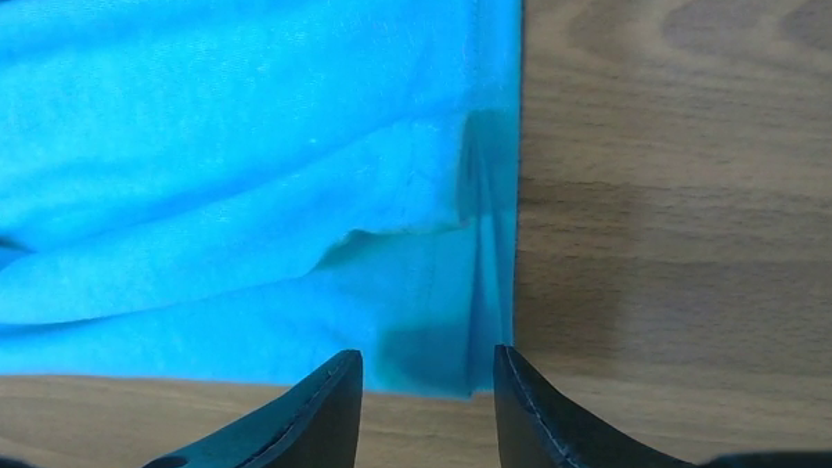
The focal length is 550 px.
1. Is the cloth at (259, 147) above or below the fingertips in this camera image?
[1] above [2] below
1
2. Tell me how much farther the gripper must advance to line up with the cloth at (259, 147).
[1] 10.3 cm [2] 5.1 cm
2
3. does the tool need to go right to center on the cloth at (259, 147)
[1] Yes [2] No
2
